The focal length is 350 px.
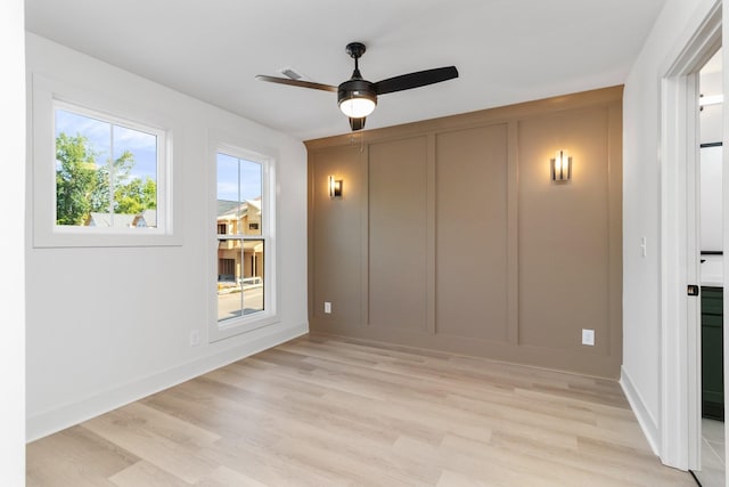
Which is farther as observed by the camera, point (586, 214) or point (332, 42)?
point (586, 214)

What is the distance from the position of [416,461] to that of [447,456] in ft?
0.61

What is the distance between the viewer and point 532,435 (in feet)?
7.27

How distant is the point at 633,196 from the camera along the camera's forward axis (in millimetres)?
2604

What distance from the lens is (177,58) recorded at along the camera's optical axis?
2.51 m

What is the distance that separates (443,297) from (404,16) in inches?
104

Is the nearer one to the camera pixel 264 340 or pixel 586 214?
pixel 586 214

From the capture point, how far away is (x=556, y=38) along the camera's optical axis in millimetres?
2271

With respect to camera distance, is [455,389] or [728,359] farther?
[455,389]

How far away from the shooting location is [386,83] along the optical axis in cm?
219

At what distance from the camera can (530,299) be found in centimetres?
337

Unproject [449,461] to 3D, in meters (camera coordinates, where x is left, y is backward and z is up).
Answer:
(-0.47, -1.97, -1.22)

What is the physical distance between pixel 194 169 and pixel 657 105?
3440 mm

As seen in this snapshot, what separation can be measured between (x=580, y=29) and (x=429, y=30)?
0.93 metres

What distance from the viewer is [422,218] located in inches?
154

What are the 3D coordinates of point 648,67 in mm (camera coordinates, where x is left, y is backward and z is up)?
(-1809, -2236, 1116)

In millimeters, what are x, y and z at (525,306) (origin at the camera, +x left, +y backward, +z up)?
(-1556, -3393, -605)

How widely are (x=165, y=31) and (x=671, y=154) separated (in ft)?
9.89

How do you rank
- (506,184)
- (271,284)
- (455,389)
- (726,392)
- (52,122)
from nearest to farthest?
(726,392)
(52,122)
(455,389)
(506,184)
(271,284)

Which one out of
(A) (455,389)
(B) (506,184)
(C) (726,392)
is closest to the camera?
(C) (726,392)

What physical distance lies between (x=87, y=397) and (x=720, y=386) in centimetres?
426

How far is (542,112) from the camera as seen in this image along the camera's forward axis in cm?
328

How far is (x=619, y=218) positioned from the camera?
301 centimetres
